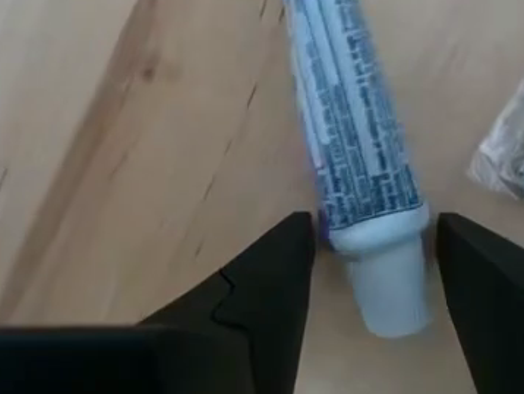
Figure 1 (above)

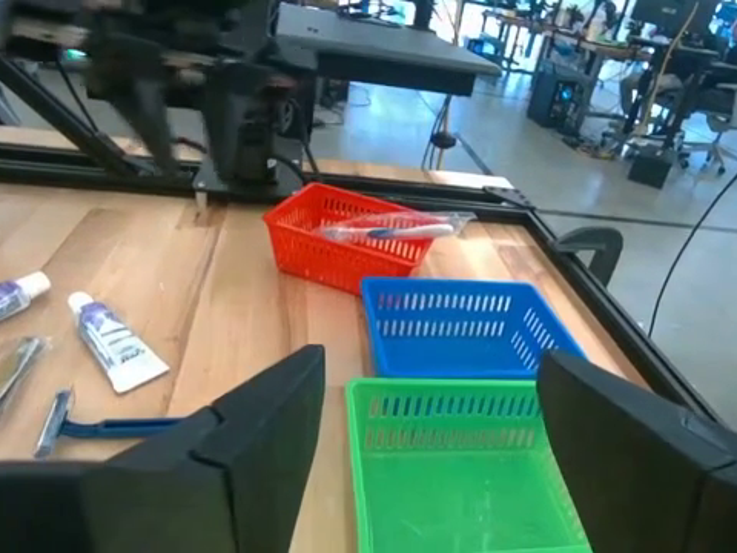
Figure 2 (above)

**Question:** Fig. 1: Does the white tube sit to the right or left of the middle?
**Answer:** right

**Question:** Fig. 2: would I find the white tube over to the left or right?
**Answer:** left

